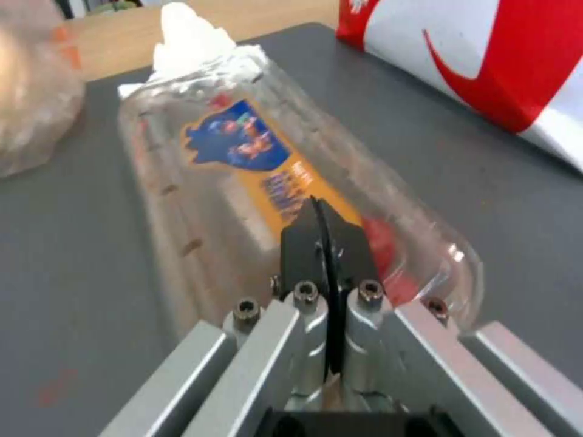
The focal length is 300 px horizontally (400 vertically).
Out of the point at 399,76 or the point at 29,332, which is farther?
the point at 399,76

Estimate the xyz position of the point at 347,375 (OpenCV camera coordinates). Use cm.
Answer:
(2.0, 4.1, 10.2)

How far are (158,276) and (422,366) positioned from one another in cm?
13.1

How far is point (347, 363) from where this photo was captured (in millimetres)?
100

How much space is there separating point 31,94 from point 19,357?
0.477 ft

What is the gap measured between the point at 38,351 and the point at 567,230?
0.920 ft

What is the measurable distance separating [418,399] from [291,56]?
32.5 centimetres

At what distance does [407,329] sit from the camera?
8.0cm

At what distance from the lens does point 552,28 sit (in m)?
0.168

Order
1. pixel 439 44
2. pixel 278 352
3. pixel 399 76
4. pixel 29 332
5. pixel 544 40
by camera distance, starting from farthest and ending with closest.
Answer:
1. pixel 399 76
2. pixel 439 44
3. pixel 544 40
4. pixel 29 332
5. pixel 278 352

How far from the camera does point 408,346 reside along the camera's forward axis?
0.080 metres

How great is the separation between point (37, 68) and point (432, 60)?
0.305m

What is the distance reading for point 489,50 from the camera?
201mm

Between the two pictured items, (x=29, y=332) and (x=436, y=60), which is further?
(x=436, y=60)

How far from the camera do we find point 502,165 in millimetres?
206

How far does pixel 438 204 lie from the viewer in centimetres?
18.6

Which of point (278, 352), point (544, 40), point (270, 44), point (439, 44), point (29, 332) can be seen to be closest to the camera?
point (278, 352)

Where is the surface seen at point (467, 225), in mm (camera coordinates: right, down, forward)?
(106, 4, 175)

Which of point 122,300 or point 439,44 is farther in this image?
point 439,44

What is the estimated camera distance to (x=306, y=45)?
14.48 inches

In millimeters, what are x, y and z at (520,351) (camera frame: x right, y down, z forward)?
(60, 27, 76)

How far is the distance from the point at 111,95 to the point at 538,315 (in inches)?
13.81

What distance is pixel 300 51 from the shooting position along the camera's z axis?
0.357 meters
